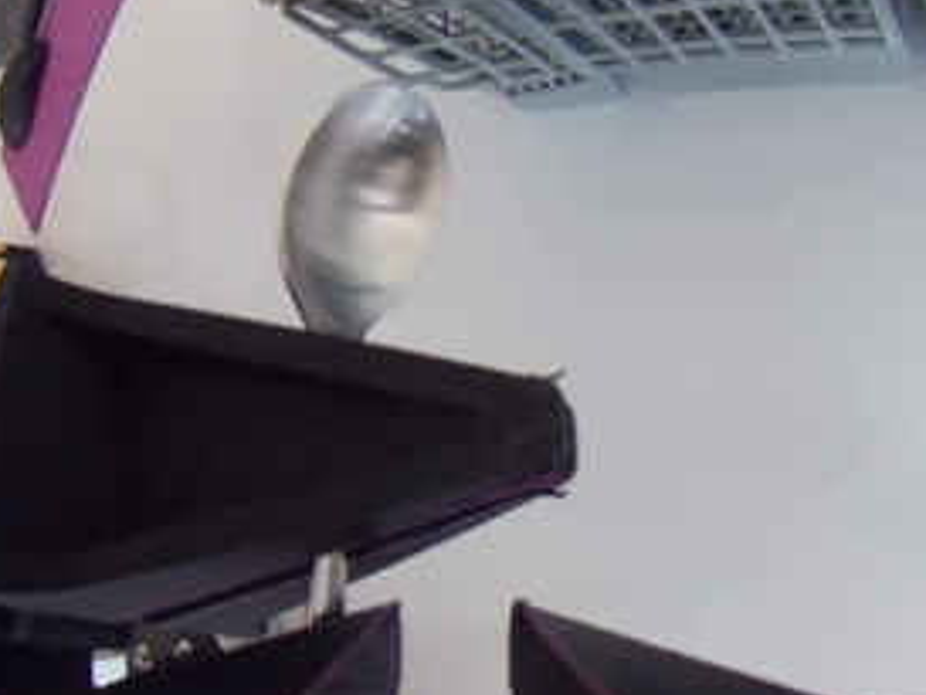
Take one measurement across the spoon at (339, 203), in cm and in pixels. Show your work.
Physical span ≈ 2.2 cm
Edge pixels: (288, 186), (433, 234)
Apparent span = √((433 − 288)² + (234 − 186)²) = 153 px
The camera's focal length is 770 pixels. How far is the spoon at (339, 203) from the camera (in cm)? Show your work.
Depth = focal length × physical span ÷ apparent span = 770 × 2.2 ÷ 153 = 11.1 cm
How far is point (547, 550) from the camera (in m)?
0.267
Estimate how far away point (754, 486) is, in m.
0.219
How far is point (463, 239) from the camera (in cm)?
29.5
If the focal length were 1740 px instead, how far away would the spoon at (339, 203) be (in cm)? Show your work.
Depth = focal length × physical span ÷ apparent span = 1740 × 2.2 ÷ 153 = 25.0 cm
